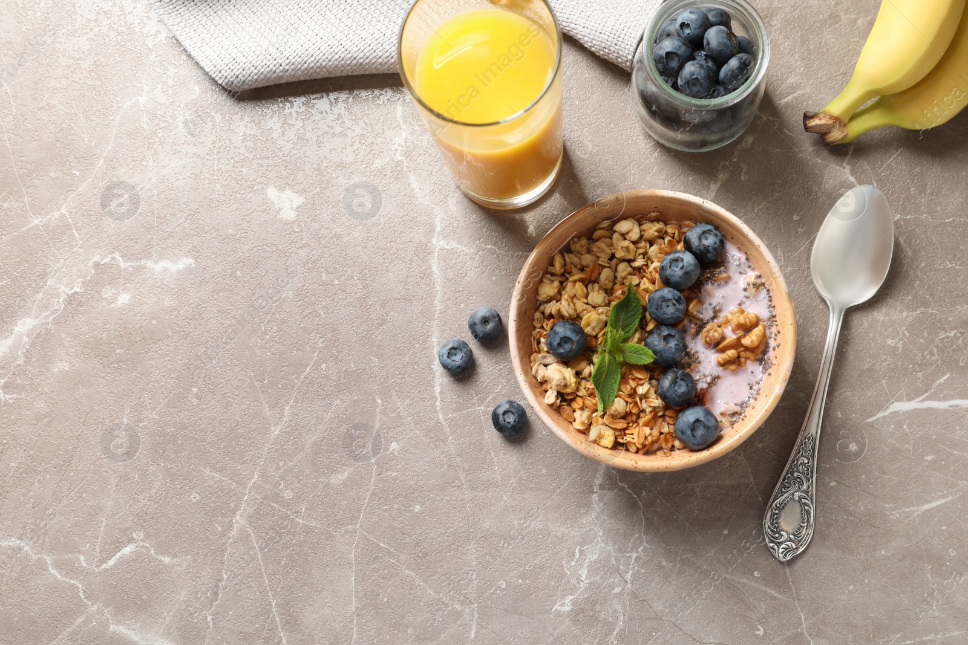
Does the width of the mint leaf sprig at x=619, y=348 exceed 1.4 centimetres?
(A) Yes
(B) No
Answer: (A) Yes
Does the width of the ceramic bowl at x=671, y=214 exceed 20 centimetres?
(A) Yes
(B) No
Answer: (B) No
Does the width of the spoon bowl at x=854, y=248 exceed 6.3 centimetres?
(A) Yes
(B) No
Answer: (B) No
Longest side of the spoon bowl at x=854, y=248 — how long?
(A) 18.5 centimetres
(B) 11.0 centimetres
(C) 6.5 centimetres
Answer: (C) 6.5 centimetres
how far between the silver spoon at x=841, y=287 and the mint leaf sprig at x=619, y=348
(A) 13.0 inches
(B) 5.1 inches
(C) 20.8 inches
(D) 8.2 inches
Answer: (B) 5.1 inches
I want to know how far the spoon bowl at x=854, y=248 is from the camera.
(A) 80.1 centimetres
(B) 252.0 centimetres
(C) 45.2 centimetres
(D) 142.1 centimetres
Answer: (C) 45.2 centimetres
